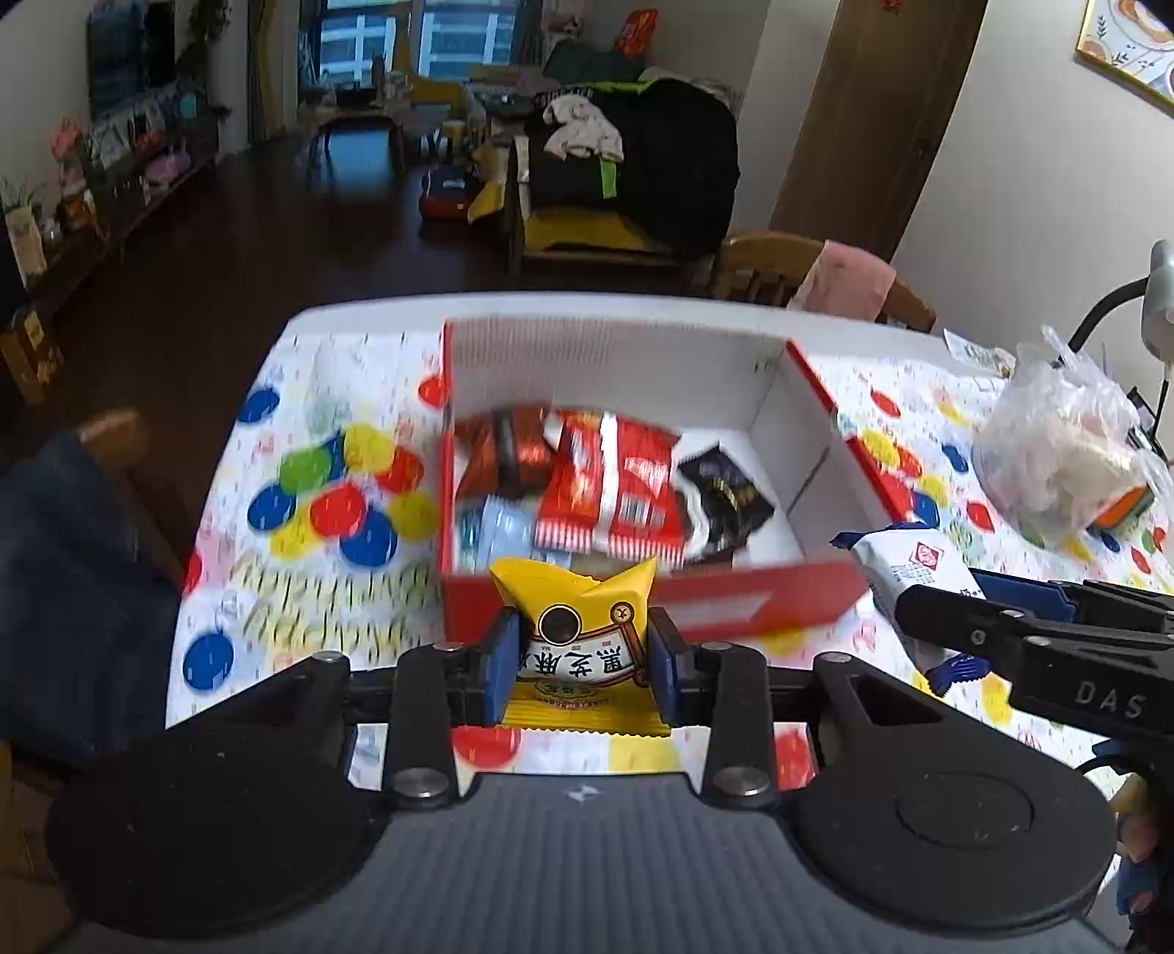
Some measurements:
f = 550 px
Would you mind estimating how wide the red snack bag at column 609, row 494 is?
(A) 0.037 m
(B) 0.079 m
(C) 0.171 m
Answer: (B) 0.079 m
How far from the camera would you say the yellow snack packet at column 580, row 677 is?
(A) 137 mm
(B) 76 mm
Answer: (A) 137 mm
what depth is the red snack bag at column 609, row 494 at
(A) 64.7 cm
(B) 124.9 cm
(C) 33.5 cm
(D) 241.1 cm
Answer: (C) 33.5 cm
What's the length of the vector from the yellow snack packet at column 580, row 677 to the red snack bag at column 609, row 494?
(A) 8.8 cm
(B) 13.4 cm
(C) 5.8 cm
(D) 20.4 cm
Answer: (D) 20.4 cm
